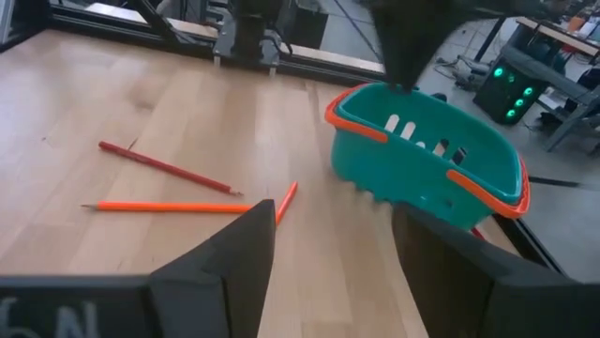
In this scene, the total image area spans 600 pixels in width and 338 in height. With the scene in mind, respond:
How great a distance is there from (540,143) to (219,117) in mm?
3150

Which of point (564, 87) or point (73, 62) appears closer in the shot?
point (73, 62)

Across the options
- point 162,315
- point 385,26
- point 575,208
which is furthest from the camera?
point 575,208

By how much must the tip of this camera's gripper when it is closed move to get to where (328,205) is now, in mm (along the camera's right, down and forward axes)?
(23, 26, 254)

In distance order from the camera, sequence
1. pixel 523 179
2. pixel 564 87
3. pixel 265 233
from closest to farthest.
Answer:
1. pixel 265 233
2. pixel 523 179
3. pixel 564 87

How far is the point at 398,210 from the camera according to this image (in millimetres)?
101

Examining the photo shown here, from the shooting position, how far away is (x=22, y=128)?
1.122ft

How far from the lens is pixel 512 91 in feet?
8.632

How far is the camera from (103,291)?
0.035m

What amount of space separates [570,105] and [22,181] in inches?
140.89

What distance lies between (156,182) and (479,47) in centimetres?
421.2

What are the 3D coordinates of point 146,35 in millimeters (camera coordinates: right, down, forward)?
(-286, -246, 566)

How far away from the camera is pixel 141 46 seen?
1.865ft

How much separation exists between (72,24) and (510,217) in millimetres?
721

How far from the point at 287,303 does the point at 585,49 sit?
311.7 centimetres

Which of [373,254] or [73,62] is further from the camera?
[73,62]

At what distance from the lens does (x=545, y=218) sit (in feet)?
6.109

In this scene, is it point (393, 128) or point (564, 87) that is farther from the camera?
point (564, 87)

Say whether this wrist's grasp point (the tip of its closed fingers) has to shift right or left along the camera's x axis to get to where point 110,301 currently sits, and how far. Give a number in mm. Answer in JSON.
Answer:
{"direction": "left", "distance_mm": 33}

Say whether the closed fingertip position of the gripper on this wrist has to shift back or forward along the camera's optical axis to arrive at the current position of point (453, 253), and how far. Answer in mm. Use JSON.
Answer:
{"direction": "back", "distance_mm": 40}

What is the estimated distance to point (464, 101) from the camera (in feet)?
9.958

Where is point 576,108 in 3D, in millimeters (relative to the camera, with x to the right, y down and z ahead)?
(2250, -482, 2474)

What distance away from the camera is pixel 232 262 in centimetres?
6.9

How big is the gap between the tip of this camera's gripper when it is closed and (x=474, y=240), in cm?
4.7

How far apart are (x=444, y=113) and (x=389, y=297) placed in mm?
267

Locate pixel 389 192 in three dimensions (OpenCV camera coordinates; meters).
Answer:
(0.106, 0.030, 0.363)

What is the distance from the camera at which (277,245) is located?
30.4cm
